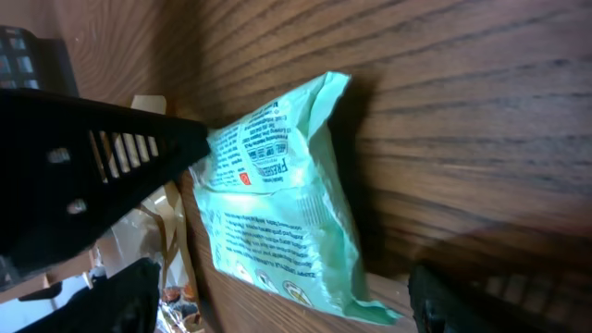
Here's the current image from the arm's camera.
Question: To aim the TCP right at the mint-green packet, is that up or down in the image?
Answer: up

Question: how much further forward from the jaw tips to the mint-green packet
Report lengths in centimeters.
Answer: around 1.3 cm

